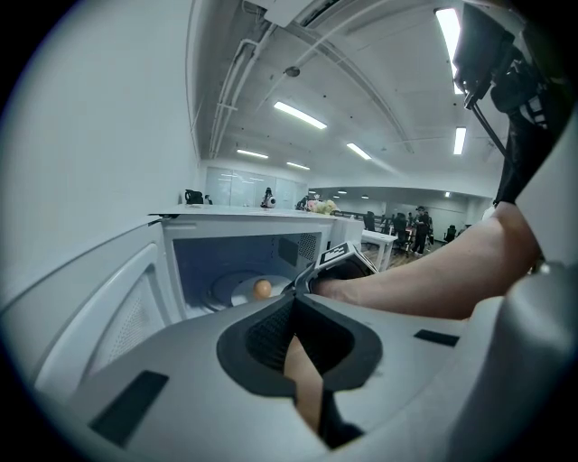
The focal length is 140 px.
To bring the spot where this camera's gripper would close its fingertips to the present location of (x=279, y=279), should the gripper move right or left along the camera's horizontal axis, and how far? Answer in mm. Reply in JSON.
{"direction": "left", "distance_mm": 48}

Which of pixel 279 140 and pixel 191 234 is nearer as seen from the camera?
pixel 191 234

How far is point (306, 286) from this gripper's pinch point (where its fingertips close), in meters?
0.080

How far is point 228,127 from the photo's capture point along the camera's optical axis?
12.082ft

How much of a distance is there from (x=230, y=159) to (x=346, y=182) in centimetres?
454.6

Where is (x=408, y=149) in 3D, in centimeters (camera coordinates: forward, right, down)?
(309.1, 348.6, -238.2)

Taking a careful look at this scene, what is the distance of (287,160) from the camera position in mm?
5283

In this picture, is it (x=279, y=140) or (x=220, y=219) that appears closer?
(x=220, y=219)

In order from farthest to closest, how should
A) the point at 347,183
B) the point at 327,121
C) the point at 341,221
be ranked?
1. the point at 347,183
2. the point at 327,121
3. the point at 341,221

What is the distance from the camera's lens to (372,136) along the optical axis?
3.315m

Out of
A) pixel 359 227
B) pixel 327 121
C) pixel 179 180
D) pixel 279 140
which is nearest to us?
pixel 359 227

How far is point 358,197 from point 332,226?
19.345 ft

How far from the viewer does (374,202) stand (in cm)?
510.1

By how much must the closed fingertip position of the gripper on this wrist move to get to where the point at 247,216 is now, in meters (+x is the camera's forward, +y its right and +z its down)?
(0.090, -0.078, -0.070)

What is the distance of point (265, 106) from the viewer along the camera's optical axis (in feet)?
8.945

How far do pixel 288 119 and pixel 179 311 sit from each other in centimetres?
445.0

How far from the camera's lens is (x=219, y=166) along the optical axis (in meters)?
4.320

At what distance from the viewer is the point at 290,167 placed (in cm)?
541.2

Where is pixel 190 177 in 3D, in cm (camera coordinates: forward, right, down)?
(226.8, -209.0, -100.7)

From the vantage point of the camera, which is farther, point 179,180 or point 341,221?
point 179,180

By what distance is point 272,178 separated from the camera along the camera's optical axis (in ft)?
17.083

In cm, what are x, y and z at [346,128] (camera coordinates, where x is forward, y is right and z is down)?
(330.5, 150.5, -285.9)

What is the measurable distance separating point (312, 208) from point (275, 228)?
1.542 feet

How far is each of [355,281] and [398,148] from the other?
509.1 cm

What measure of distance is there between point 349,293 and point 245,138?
226.03 inches

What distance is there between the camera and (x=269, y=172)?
5.145 metres

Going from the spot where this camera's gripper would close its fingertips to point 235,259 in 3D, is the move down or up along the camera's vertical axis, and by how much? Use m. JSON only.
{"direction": "down", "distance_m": 0.053}
